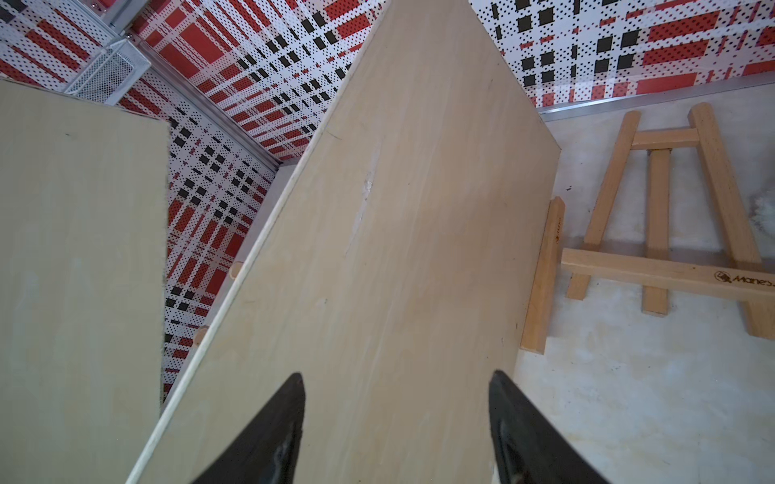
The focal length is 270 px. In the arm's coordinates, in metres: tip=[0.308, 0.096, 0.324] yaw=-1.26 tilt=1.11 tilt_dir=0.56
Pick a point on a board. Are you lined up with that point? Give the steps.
Board: at (383, 284)
Going straight down, the gripper lands at: (505, 424)
Gap right in the picture ≈ -0.043 m
Gap up in the picture ≈ 0.078 m
Picture right, in the arm's axes = (cos(yaw), sin(yaw)) = (cos(-1.26), sin(-1.26)) = (0.306, -0.952)
Picture up, in the arm's axes = (-sin(yaw), cos(yaw)) = (0.952, 0.306)
Move = gap right × picture right + gap up × picture up = -0.043 × (0.306, -0.952) + 0.078 × (0.952, 0.306) = (0.061, 0.065) m
Target = tip + move = (0.308, 0.096) + (0.061, 0.065) = (0.369, 0.161) m
Distance to move = √(0.061² + 0.065²) = 0.089 m
Lined up (within 0.02 m)? 0.089 ≥ 0.02, so no
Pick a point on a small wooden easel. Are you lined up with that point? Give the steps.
Small wooden easel: at (695, 279)
Going straight down, the gripper lands at: (505, 424)
Gap right in the picture ≈ 0.215 m
Gap up in the picture ≈ 0.114 m
Picture right, in the arm's axes = (cos(yaw), sin(yaw)) = (cos(-1.26), sin(-1.26)) = (0.306, -0.952)
Picture up, in the arm's axes = (-sin(yaw), cos(yaw)) = (0.952, 0.306)
Move = gap right × picture right + gap up × picture up = 0.215 × (0.306, -0.952) + 0.114 × (0.952, 0.306) = (0.174, -0.170) m
Target = tip + move = (0.308, 0.096) + (0.174, -0.170) = (0.482, -0.074) m
Distance to move = √(0.174² + (-0.170)²) = 0.243 m
Lined up (within 0.02 m)? 0.243 ≥ 0.02, so no
